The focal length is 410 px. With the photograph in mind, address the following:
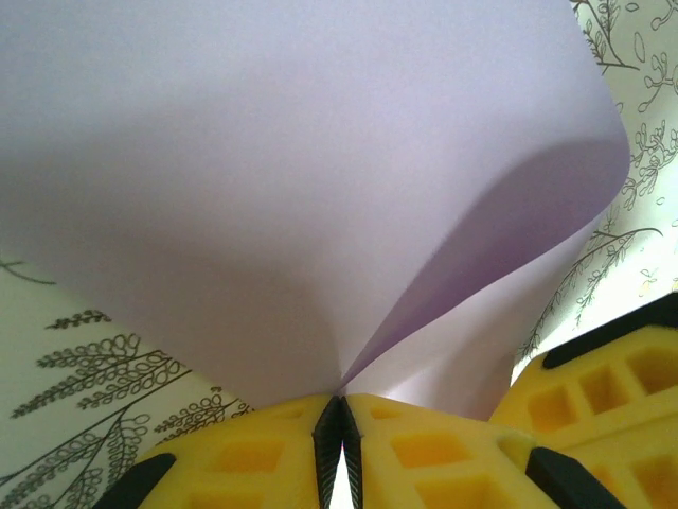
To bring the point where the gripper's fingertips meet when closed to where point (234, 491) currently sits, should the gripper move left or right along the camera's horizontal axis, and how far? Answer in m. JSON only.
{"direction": "left", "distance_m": 0.017}

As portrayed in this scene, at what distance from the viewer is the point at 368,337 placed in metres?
0.091

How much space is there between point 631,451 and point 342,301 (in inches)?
2.52

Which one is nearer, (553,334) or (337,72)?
(337,72)

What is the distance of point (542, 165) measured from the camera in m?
0.108

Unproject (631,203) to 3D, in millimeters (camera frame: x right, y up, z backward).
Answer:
(103, 19, -145)

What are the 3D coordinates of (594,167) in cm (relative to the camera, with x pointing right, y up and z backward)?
(7.6, 2.6, -12.3)

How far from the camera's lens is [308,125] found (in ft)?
0.223

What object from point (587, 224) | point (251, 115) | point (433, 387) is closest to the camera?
point (251, 115)

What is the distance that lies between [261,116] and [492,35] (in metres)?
0.054

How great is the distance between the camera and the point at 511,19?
86mm

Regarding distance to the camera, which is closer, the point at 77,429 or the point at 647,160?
the point at 77,429

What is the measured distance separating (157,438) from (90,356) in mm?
20

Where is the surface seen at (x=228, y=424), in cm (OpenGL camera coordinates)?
(-2.0, -3.0, -7.2)

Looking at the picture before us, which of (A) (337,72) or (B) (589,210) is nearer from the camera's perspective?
(A) (337,72)

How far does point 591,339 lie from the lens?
3.98 inches

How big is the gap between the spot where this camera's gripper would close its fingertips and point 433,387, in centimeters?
2.8

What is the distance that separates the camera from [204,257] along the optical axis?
0.213ft

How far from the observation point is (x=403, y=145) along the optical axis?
80mm

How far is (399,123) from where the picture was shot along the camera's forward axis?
78 mm

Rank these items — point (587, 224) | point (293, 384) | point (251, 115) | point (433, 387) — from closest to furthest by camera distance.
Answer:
point (251, 115), point (293, 384), point (433, 387), point (587, 224)

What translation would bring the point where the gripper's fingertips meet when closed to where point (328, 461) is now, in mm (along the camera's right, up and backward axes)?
(-4, 1, 27)

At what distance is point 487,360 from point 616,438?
0.133 feet

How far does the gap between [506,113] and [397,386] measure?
6.9 cm

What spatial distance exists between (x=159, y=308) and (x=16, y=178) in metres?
0.025

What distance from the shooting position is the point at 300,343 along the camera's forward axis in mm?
81

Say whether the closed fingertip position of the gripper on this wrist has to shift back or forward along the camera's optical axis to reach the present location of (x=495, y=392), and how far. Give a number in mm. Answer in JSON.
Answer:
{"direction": "forward", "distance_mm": 37}
